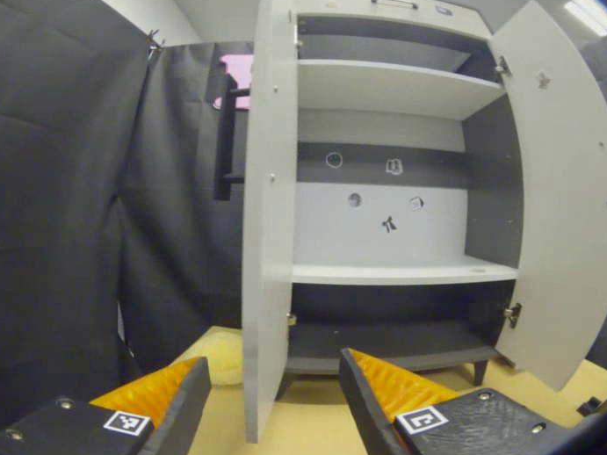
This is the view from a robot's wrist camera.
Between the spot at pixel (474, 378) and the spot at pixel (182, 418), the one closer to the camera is the spot at pixel (182, 418).
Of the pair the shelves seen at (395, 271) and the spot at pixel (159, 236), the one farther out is the spot at pixel (159, 236).
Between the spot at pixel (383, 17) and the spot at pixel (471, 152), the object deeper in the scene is the spot at pixel (471, 152).
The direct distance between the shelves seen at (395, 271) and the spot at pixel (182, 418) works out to 0.504 metres.
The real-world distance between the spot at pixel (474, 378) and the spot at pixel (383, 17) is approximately 1.006 metres.
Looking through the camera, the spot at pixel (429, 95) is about 0.585 metres away.
